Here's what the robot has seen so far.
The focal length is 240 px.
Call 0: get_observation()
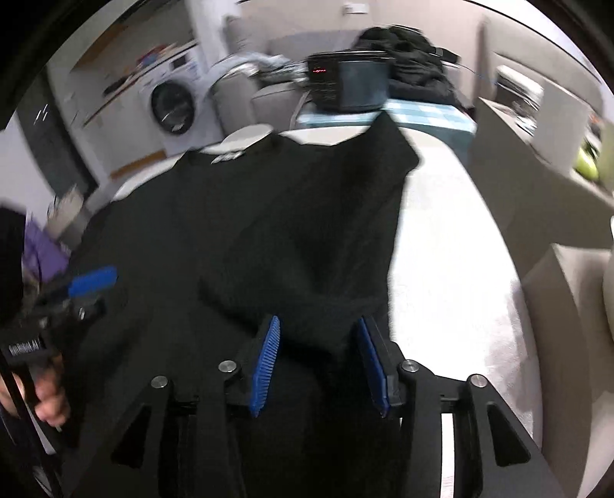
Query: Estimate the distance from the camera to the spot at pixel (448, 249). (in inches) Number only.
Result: 7.6
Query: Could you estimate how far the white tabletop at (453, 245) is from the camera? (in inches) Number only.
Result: 7.7
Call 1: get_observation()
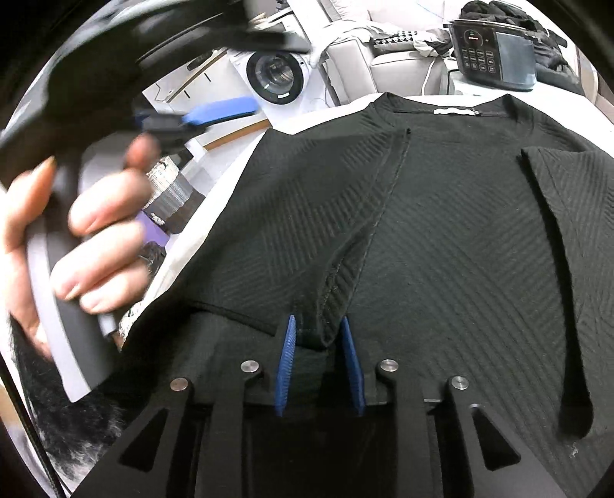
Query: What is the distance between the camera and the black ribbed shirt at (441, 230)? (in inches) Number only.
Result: 5.1
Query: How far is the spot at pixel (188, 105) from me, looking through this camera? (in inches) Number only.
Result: 76.1
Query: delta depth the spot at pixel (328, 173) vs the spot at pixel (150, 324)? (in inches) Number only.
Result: 1.9
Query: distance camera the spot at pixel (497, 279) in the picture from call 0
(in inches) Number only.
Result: 6.6
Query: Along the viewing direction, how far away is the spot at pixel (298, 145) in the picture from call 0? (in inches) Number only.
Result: 12.4
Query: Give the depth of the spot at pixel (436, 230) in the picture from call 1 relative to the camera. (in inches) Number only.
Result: 5.1
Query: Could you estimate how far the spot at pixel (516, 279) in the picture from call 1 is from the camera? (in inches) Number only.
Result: 3.7
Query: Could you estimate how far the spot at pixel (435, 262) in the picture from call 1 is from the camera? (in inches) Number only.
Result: 4.7
